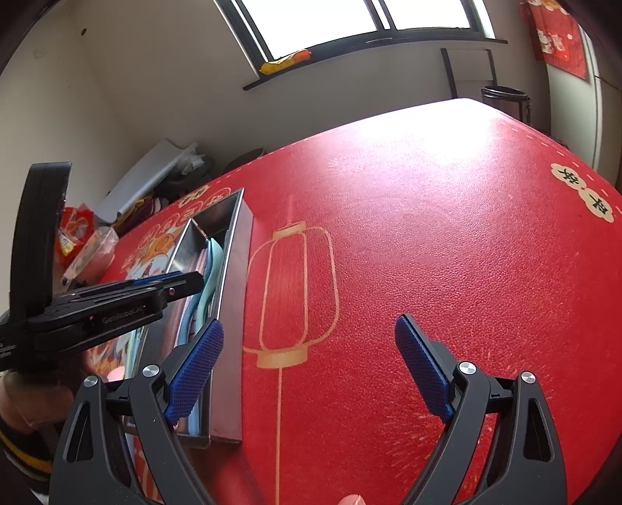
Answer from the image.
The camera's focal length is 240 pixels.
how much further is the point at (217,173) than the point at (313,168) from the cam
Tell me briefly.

Looks like 882 millimetres.

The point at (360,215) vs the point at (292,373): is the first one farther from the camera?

yes

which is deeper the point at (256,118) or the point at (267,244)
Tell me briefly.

I'd go with the point at (256,118).

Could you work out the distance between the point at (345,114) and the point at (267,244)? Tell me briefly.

approx 1071 millimetres

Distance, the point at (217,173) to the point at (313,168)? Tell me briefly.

Somewhere around 1074 millimetres.

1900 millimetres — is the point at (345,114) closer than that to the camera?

yes

